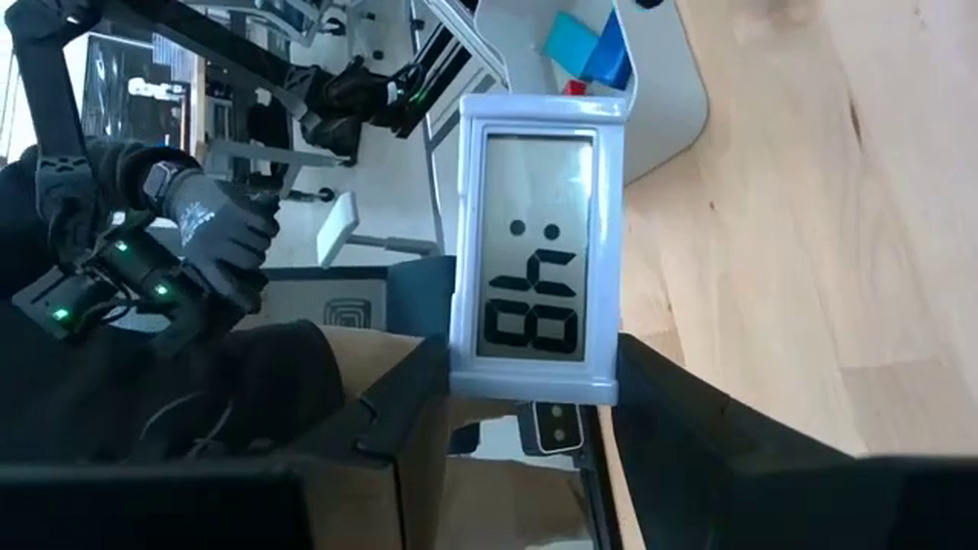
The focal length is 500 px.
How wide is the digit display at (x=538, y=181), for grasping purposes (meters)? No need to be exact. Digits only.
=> 0.02
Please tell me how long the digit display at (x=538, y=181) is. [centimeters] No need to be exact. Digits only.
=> 4
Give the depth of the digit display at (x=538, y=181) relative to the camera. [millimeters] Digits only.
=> 97
